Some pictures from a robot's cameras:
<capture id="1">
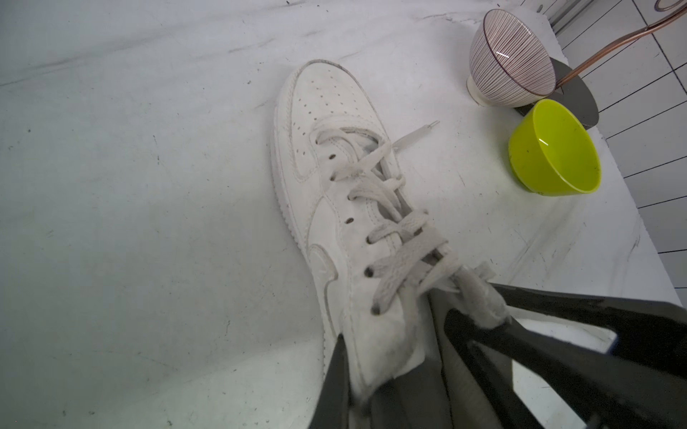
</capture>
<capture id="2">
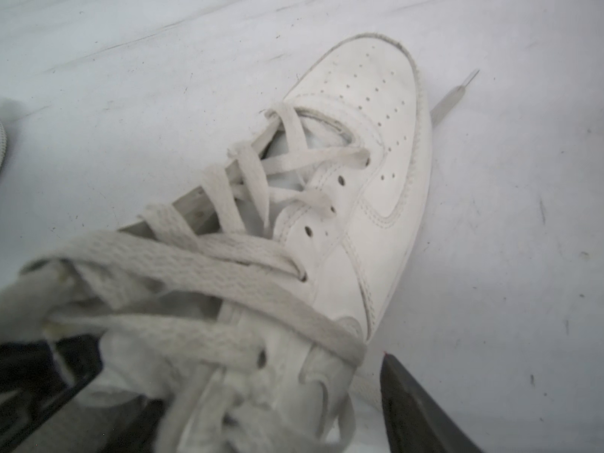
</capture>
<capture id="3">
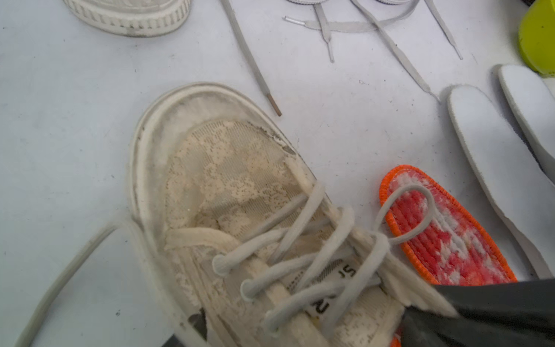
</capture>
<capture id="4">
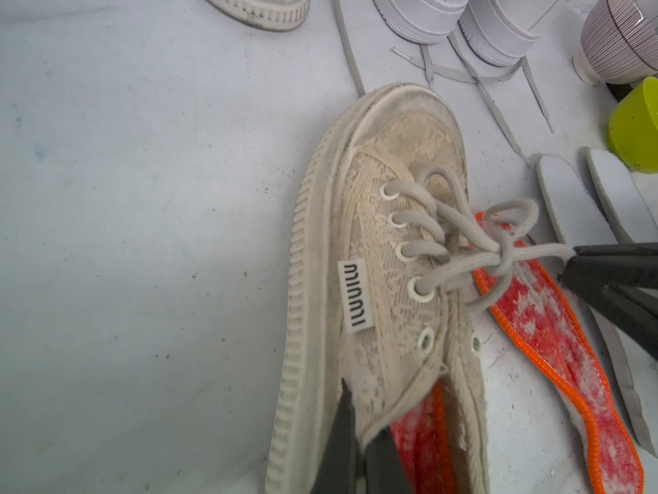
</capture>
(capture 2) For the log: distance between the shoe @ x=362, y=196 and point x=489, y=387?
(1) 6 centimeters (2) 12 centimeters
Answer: (2)
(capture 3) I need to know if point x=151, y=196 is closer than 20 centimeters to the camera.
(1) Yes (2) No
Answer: (1)
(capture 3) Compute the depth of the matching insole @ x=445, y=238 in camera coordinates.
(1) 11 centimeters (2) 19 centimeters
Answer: (2)
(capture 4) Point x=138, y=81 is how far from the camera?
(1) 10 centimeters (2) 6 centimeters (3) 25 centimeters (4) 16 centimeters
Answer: (4)
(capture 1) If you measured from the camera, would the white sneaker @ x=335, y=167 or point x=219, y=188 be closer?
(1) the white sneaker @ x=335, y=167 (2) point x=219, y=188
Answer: (1)
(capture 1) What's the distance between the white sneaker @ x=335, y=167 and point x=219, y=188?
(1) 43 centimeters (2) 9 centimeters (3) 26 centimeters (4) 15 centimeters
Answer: (2)
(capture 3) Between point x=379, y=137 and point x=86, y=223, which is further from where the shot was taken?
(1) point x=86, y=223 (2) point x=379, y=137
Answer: (2)
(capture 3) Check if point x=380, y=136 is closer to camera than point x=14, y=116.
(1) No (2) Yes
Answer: (1)
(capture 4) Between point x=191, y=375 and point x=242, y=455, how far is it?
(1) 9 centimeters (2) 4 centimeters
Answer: (2)
